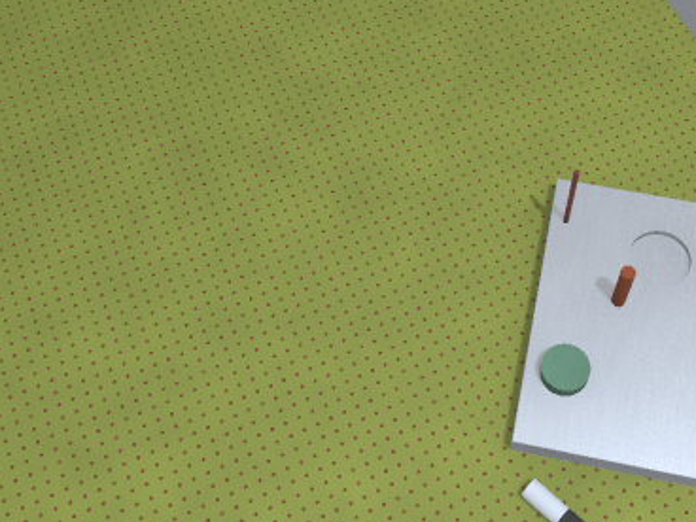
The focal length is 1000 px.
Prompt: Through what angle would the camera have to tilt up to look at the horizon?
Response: 63°

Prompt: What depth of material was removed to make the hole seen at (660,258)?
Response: 0.5 cm

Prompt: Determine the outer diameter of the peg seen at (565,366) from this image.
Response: 3.3 cm

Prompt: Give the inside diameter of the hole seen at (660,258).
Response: 4.5 cm

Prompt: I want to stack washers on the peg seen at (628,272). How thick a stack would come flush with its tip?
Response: 4.5 cm

